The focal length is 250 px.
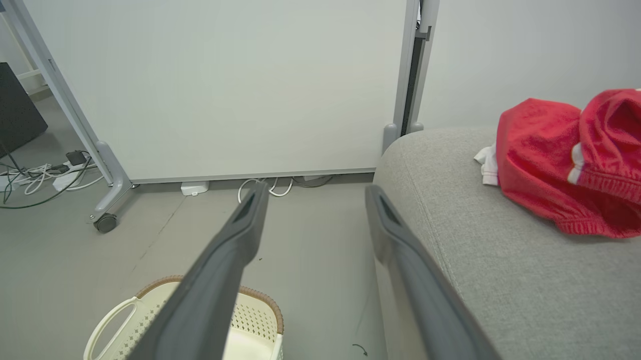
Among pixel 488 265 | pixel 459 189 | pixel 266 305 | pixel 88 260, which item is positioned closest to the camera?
pixel 488 265

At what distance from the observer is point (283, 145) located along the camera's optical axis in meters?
0.79

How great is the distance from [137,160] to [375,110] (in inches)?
32.02

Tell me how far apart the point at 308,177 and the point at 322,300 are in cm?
46.2

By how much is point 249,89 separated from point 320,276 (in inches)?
21.34

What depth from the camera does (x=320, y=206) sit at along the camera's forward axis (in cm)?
81.5

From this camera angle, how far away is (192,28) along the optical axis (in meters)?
0.59

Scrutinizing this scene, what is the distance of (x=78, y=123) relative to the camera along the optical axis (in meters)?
0.75

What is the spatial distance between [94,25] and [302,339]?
0.91m

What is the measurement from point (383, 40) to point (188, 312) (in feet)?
2.30

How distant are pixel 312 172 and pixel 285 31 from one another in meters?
0.43

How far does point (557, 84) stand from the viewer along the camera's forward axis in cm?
65.6

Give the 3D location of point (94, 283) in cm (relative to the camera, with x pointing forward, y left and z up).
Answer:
(62.4, 60.3, -28.7)

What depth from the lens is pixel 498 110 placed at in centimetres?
71.2

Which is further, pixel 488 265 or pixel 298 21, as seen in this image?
pixel 298 21

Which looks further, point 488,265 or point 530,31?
point 530,31

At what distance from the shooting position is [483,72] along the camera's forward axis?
0.65 meters

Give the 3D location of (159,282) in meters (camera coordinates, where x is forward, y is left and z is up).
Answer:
(0.447, 0.298, -0.199)

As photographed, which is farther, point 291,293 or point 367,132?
point 367,132

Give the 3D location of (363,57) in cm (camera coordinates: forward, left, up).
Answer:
(63.6, -11.7, 31.6)

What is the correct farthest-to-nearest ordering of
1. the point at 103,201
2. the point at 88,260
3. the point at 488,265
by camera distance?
the point at 103,201 > the point at 88,260 > the point at 488,265

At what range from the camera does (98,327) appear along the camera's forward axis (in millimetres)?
369

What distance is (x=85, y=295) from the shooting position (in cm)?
59.8
